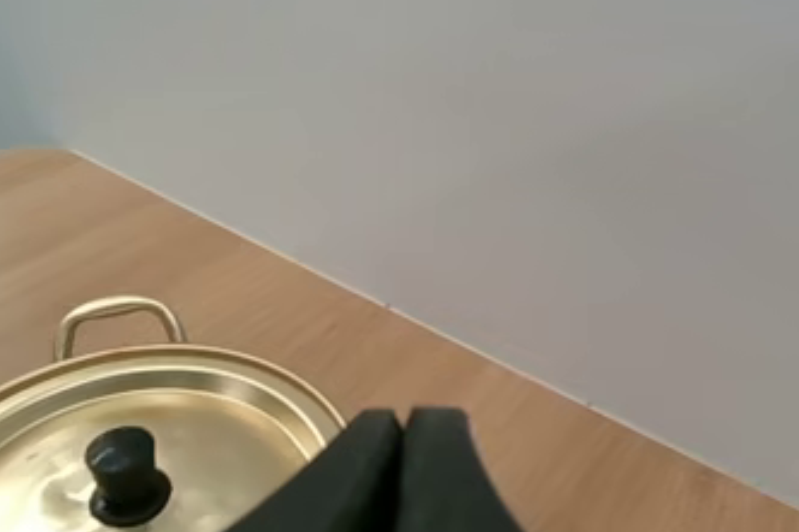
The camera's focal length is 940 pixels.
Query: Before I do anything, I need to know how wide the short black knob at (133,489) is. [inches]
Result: 0.9 in
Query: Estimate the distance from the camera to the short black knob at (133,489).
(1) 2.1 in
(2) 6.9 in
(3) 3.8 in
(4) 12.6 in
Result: 4
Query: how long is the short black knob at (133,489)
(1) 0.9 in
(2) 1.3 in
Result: 2
